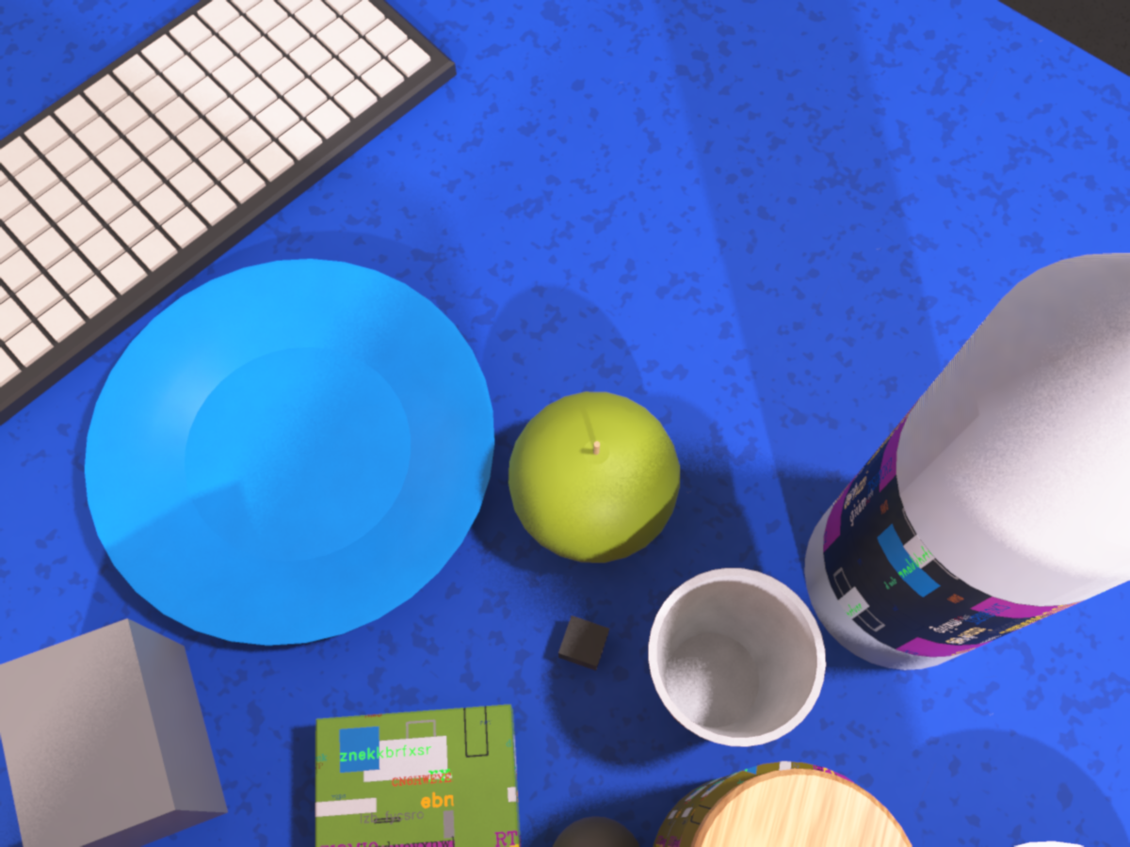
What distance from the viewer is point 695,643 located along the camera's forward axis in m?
0.513

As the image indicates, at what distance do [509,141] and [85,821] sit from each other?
1.270 feet

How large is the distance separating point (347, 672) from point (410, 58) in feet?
1.071

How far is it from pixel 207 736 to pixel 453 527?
0.143 m

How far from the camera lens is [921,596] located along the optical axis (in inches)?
15.92

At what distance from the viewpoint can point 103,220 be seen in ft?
1.891

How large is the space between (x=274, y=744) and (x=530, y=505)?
159 mm

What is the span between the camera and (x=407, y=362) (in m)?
0.554

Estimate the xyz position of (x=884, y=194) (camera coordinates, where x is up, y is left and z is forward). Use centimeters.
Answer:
(12.3, -17.1, 59.8)

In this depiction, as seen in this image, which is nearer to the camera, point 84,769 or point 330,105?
point 84,769

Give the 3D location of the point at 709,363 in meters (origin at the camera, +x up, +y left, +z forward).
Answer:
(0.030, -0.073, 0.565)

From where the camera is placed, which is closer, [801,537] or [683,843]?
[683,843]

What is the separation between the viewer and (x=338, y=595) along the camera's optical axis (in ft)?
1.676

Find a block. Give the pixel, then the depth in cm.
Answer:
[583,643], 50.2 cm

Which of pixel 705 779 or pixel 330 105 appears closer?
pixel 705 779

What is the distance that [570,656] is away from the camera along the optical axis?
0.500 meters

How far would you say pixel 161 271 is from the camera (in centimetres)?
56.6

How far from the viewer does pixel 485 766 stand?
0.472 m
